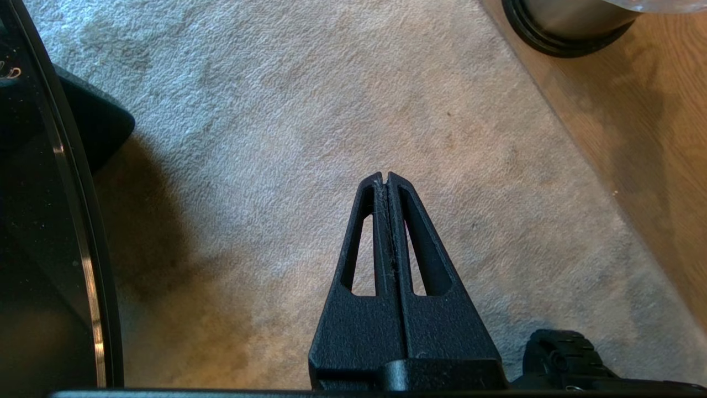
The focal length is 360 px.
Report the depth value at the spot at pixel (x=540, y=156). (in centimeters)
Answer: Roughly 60.2 cm.
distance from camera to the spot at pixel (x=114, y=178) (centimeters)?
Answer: Close to 60.3 cm.
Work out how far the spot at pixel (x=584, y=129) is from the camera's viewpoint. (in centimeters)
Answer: Roughly 60.0 cm.
